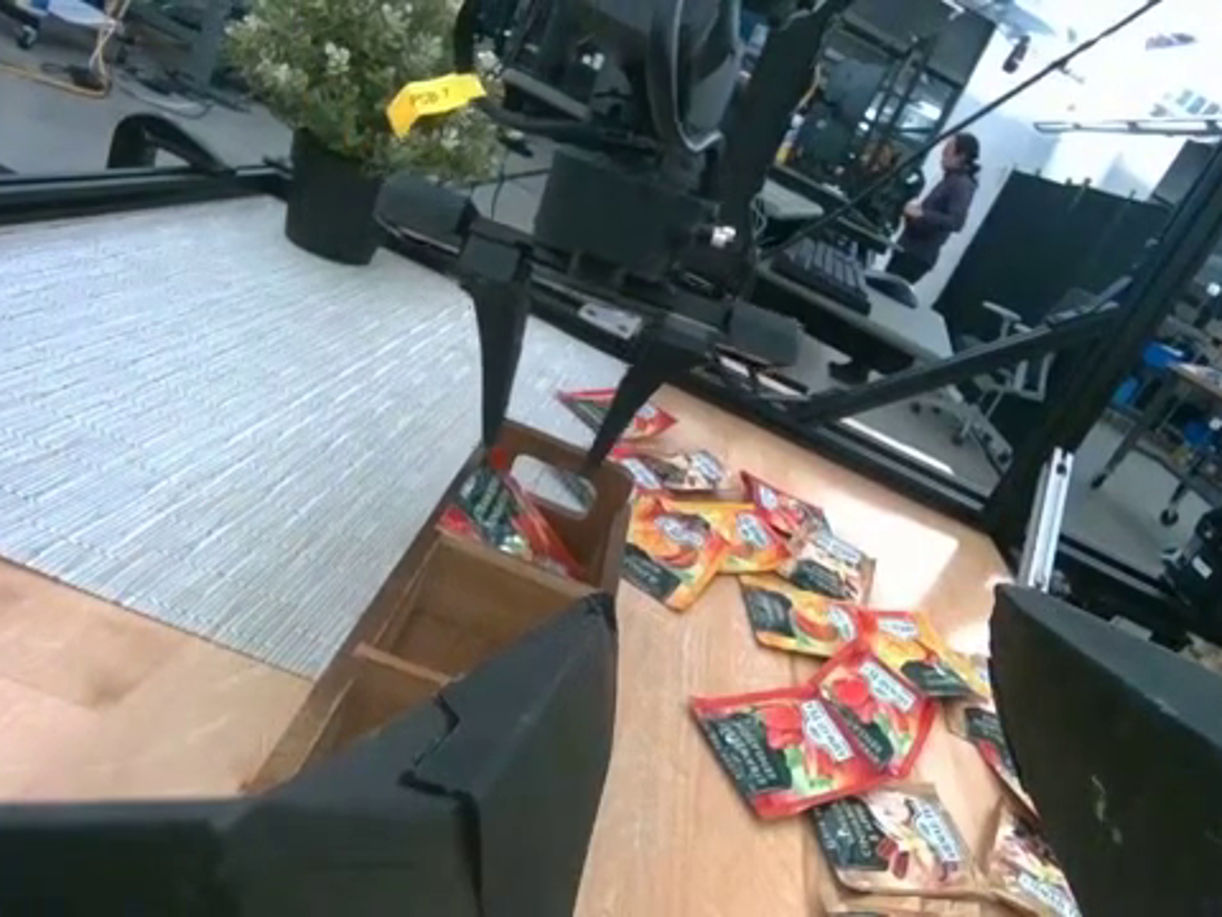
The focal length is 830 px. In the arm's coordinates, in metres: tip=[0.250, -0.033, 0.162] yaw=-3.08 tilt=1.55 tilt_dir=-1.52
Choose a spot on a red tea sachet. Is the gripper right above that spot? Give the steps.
Red tea sachet: pixel (775, 734)
Going straight down, the gripper lands: below the image
Error right in the image ≈ 0.095 m
Error up in the image ≈ 0.206 m
Image right, in the arm's axes = (cos(yaw), sin(yaw)) = (cos(-3.08), sin(-3.08)) = (-0.998, -0.062)
Image up, in the arm's axes = (-sin(yaw), cos(yaw)) = (0.062, -0.998)
Move = error right × image right + error up × image up = 0.095 × (-0.998, -0.062) + 0.206 × (0.062, -0.998) = (-0.082, -0.211) m
New position = tip + move = (0.250, -0.033) + (-0.082, -0.211) = (0.168, -0.244) m
Length of the move = √((-0.082)² + (-0.211)²) = 0.226 m
Lined up (within 0.02 m)? 0.226 ≥ 0.02, so no
